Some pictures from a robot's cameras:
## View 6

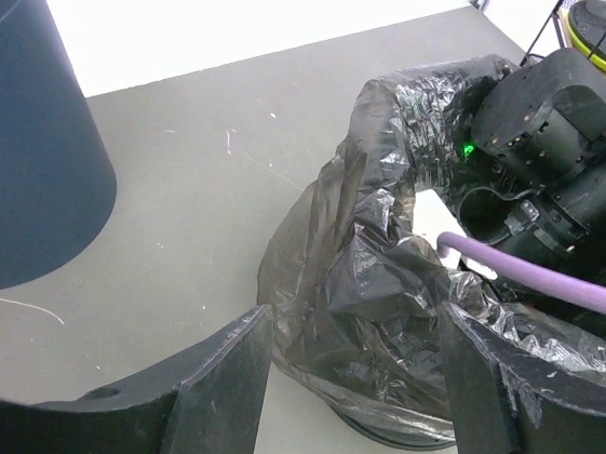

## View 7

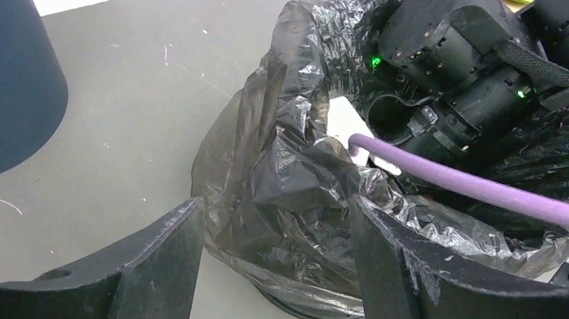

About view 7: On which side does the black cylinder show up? left
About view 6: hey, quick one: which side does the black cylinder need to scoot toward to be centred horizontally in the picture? right
